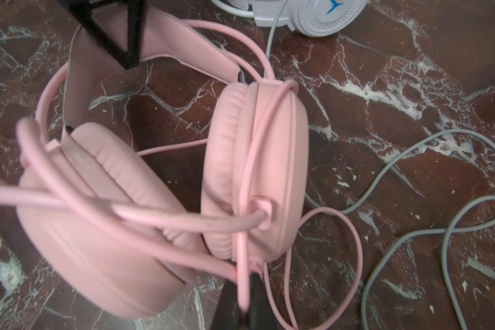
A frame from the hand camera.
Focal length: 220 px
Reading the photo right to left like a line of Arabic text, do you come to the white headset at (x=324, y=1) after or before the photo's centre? before
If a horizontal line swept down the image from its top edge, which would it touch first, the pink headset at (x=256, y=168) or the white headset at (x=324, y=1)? the white headset
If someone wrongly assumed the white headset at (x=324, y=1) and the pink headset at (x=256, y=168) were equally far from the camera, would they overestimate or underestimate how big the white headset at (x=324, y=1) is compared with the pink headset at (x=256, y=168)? underestimate
